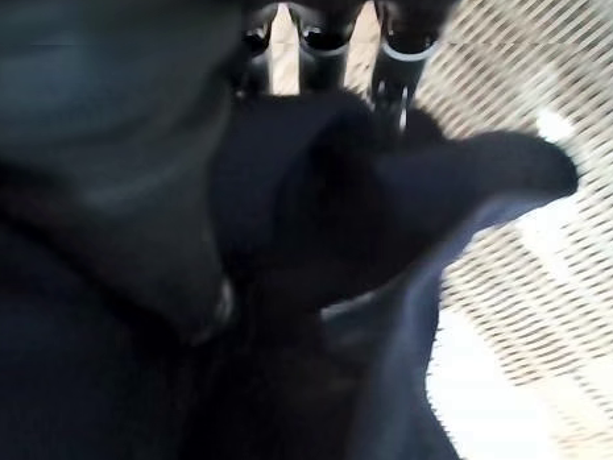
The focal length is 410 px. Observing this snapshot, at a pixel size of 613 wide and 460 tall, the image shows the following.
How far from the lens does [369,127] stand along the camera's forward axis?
9.1 cm

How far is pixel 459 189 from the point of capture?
8.8cm

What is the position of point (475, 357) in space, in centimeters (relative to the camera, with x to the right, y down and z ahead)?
(10.1, 7.7, 26.2)

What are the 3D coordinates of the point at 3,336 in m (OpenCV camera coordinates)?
(-0.041, 0.014, 0.052)

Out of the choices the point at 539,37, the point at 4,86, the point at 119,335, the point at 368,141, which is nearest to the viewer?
the point at 4,86

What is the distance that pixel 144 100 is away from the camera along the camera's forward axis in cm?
5.4

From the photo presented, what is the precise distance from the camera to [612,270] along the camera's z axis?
21.5cm

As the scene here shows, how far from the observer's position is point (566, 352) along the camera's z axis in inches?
9.31

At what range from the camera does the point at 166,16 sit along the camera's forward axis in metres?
0.050

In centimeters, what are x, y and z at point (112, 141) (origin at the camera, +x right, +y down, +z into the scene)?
(-2.6, -1.2, 5.4)

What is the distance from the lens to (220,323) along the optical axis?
8.1 cm

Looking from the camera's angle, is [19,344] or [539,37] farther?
[539,37]

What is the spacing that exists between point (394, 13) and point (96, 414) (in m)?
0.087

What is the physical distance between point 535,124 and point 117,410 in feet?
0.696

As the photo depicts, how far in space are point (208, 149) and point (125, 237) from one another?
0.063ft

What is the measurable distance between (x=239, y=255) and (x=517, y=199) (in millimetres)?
59

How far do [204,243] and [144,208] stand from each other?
0.014m

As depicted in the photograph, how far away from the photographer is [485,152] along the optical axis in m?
0.092

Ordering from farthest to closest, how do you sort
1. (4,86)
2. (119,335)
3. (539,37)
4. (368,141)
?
(539,37) > (368,141) > (119,335) > (4,86)

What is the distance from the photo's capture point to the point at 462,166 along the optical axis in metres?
0.090

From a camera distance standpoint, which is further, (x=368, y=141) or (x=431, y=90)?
(x=431, y=90)

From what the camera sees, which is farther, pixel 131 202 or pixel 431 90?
pixel 431 90

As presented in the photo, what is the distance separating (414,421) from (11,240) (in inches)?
2.73
